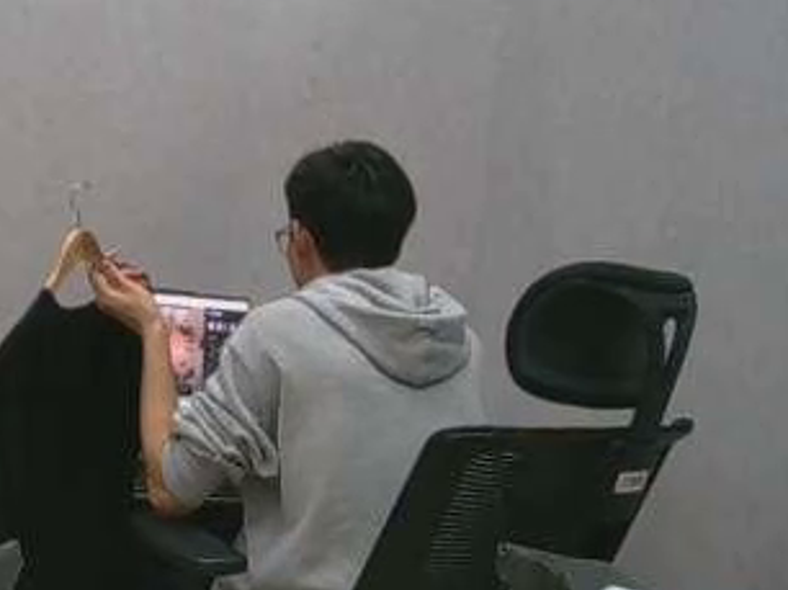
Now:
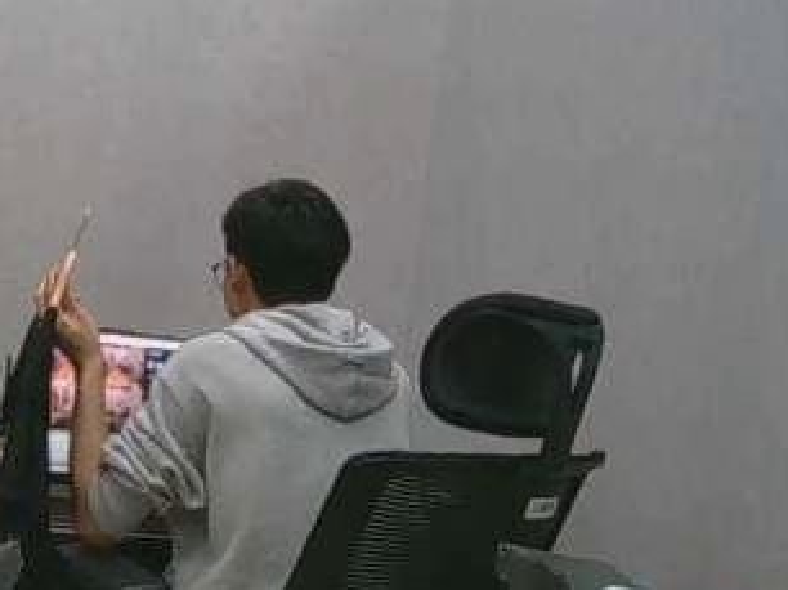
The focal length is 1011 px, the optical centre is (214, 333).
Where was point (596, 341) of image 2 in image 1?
[688, 309]
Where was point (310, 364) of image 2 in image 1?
[382, 330]
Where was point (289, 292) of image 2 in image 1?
[354, 256]
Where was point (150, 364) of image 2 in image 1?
[211, 324]
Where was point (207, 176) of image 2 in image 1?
[264, 134]
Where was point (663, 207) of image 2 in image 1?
[746, 160]
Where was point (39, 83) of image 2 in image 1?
[93, 40]
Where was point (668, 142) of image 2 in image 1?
[752, 92]
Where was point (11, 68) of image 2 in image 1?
[64, 25]
